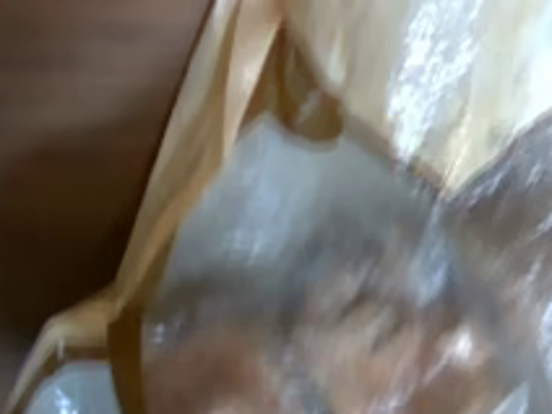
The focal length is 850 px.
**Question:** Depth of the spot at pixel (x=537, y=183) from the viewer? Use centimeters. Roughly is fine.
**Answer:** It's 13cm away.

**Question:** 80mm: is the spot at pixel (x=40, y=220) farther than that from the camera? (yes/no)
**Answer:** yes

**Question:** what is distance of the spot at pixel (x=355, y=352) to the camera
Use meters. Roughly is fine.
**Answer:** I'd estimate 0.14m.

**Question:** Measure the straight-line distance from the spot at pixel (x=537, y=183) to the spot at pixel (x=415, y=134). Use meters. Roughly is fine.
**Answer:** approx 0.02m

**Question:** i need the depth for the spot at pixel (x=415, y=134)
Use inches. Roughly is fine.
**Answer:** Looks like 5in.

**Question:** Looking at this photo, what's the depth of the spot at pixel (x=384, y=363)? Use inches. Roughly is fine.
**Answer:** I'd estimate 6in.

